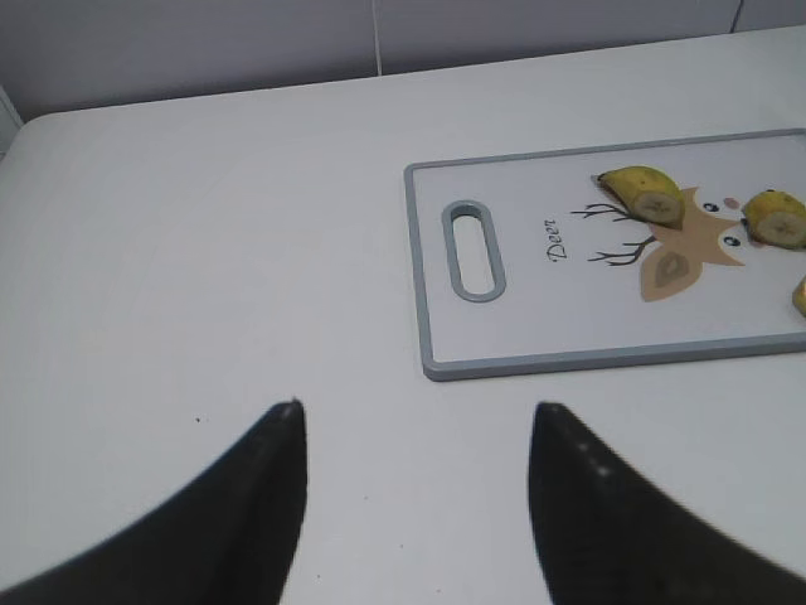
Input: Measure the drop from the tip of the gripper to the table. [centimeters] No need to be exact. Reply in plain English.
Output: I'd estimate 24 cm.
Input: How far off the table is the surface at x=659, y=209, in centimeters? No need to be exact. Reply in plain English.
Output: It's 2 cm up.
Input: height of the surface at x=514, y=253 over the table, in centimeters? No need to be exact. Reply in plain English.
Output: It's 0 cm up.
